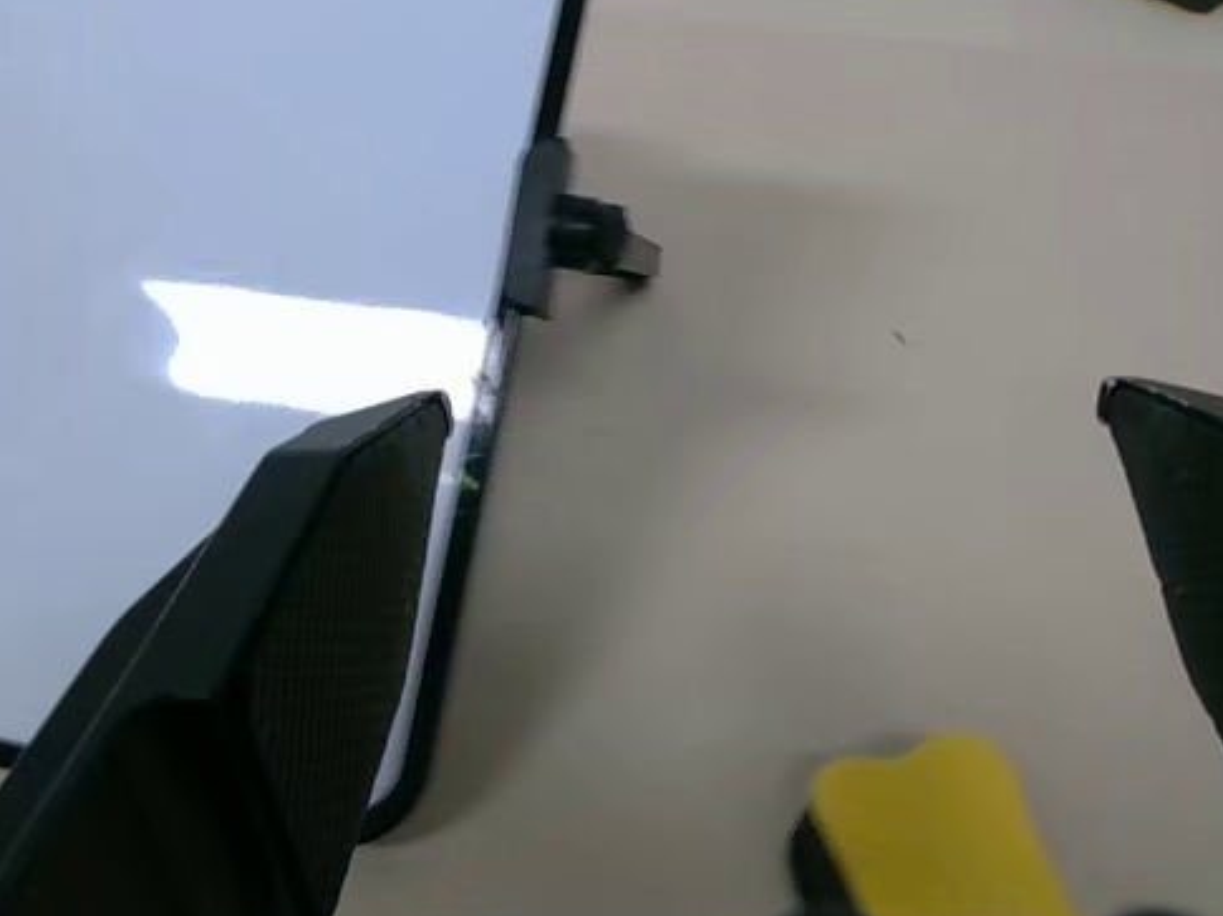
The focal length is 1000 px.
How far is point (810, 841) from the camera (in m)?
0.156
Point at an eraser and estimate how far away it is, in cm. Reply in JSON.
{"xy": [936, 836], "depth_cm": 15.2}
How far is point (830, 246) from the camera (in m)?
0.286
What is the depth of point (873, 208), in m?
0.302
